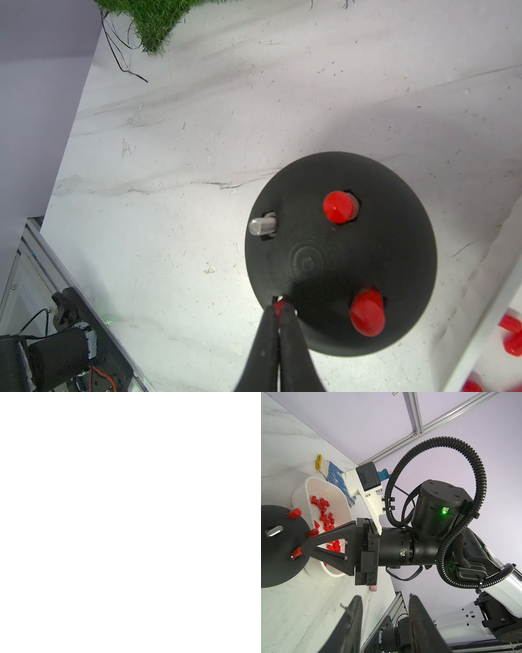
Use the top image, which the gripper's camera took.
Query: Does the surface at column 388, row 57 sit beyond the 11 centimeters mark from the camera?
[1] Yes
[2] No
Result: [1]
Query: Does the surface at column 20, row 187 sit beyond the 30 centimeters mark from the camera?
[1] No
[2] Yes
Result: [2]
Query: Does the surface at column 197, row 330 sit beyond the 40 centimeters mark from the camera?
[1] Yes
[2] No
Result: [2]
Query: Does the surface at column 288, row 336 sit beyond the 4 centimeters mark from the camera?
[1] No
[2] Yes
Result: [2]
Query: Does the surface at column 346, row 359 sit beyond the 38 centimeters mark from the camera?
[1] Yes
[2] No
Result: [2]
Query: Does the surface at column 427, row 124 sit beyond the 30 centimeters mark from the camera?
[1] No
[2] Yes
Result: [1]
